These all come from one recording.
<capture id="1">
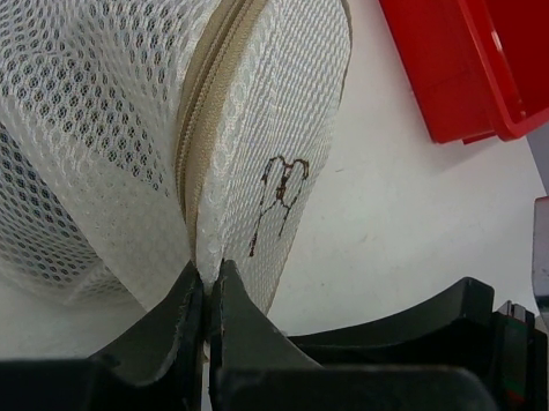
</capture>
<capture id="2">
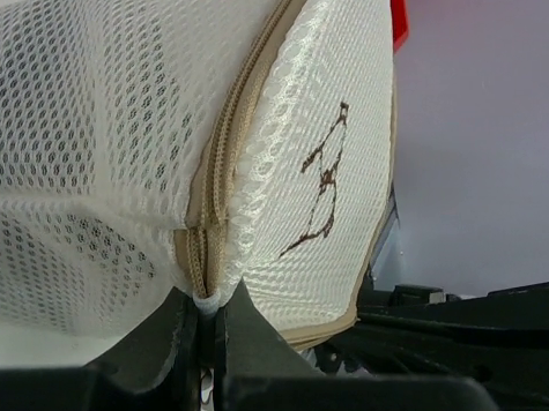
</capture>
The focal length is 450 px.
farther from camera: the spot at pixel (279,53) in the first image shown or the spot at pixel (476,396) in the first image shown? spot at pixel (279,53) in the first image shown
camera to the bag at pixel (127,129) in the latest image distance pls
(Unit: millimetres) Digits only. 119
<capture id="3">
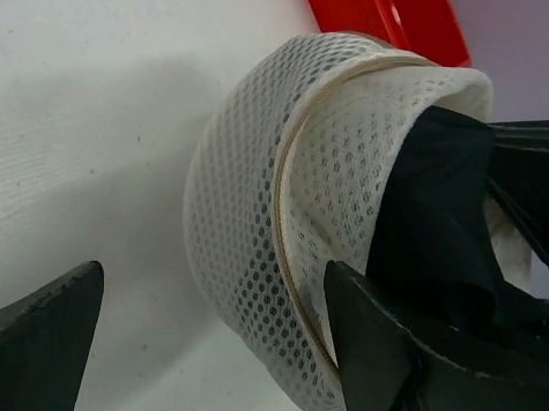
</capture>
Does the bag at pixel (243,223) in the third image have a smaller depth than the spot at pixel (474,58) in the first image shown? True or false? true
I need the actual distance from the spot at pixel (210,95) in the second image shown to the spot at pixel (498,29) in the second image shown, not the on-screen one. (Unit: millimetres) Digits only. 676
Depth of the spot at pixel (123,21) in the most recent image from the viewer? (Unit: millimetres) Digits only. 306
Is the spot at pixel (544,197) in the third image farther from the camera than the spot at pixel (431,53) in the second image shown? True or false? false
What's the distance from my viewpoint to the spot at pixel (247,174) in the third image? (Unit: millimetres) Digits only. 165
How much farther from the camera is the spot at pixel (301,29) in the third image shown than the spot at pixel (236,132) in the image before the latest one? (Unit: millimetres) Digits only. 381
